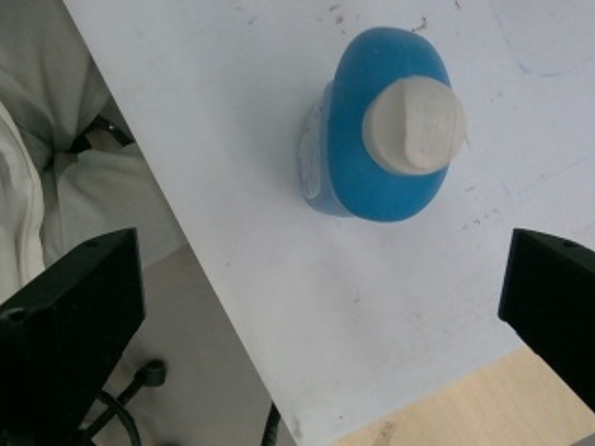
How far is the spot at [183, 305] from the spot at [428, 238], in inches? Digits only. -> 31.5
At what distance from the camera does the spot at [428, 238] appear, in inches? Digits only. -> 13.2
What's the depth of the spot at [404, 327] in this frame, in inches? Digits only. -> 13.4
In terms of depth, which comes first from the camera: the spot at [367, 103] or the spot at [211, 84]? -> spot at [367, 103]
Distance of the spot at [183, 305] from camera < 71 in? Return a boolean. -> True
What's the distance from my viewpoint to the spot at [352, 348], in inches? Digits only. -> 13.4
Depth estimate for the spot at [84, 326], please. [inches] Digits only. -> 2.9
